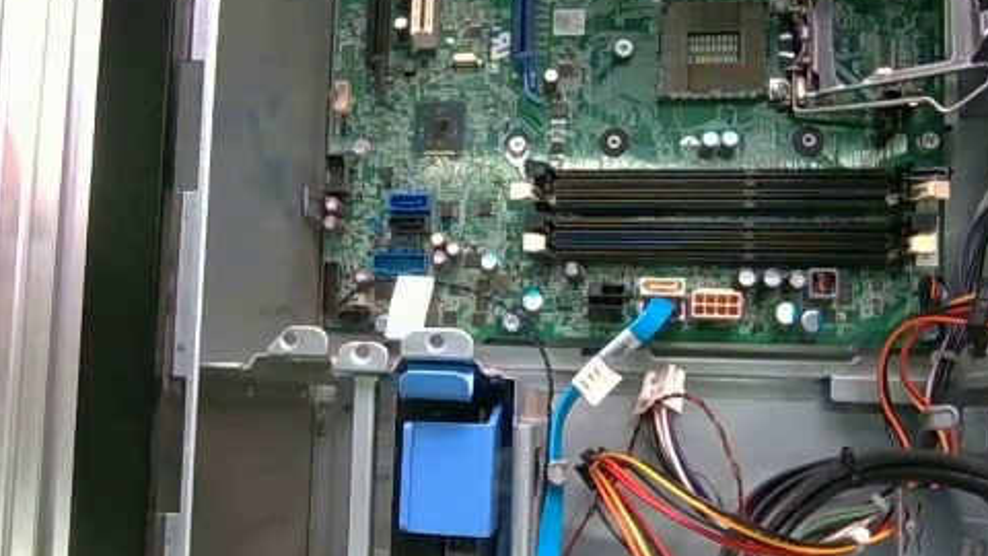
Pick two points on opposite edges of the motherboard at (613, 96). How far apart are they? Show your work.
Physical span ≈ 23.2 cm
Opposite edges: (332, 92), (939, 101)
Span in pixels = √((939 - 332)² + (101 - 92)²) = 607 px
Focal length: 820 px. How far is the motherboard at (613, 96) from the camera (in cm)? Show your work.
Distance = focal length · physical span / span in pixels = 820 · 23.2 / 607 = 31.3 cm
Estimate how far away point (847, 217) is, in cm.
30.6
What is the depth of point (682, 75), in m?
0.321
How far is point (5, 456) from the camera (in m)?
0.381
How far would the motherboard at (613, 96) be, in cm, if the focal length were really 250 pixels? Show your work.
Distance = focal length · physical span / span in pixels = 250 · 23.2 / 607 = 9.6 cm
